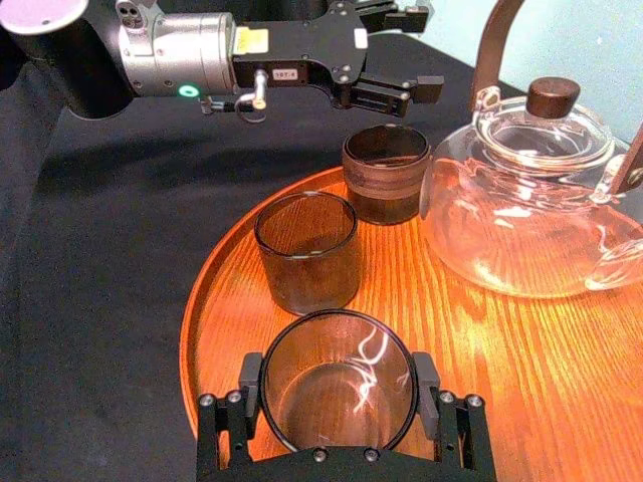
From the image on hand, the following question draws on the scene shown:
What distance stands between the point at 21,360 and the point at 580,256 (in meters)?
0.368

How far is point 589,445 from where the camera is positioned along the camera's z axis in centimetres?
19.6

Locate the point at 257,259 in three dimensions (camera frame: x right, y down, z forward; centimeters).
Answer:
(-5.3, 1.0, 31.8)

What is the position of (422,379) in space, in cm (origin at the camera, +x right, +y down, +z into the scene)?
(4.1, 5.5, 16.4)

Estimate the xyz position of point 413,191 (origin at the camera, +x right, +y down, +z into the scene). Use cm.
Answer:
(7.1, -4.4, 31.1)

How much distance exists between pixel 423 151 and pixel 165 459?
27.7 cm

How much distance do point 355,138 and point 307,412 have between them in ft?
0.755

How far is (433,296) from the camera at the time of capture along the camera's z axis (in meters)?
0.274

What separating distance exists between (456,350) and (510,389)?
3.6cm

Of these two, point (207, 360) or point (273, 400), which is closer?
point (273, 400)

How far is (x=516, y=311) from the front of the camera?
0.258 metres

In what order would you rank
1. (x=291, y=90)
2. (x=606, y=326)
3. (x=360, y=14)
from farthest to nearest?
(x=291, y=90) → (x=360, y=14) → (x=606, y=326)

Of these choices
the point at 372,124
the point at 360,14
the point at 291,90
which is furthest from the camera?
the point at 291,90

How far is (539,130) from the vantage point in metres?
0.235

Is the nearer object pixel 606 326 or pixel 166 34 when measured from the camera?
pixel 606 326

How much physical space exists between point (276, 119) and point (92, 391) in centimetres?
37.7

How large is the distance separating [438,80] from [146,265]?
0.270m

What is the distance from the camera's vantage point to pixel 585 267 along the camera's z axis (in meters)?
0.229

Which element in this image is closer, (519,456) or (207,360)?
(519,456)

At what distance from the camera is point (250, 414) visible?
0.154 m

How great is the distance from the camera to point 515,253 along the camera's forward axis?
24.2 cm

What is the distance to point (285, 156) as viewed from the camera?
44.1 cm

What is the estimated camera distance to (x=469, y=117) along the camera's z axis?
466mm
